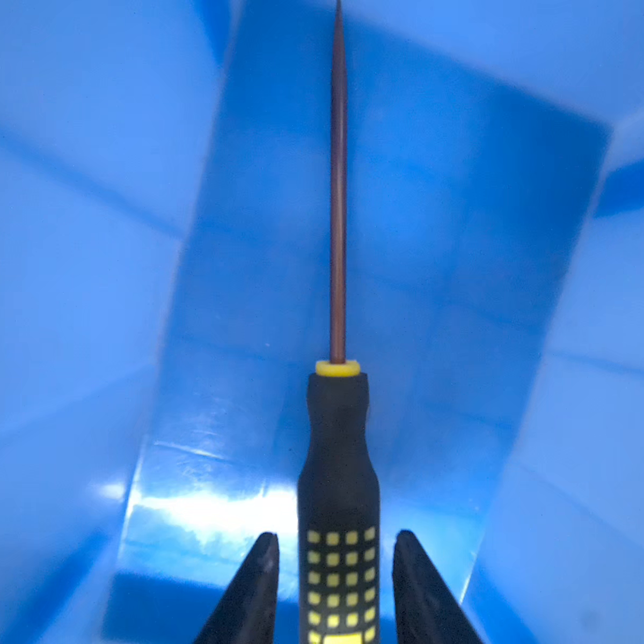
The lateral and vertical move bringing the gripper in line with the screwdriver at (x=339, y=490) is 3 millimetres right and 9 millimetres up.
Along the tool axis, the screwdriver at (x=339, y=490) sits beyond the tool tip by 8 millimetres.
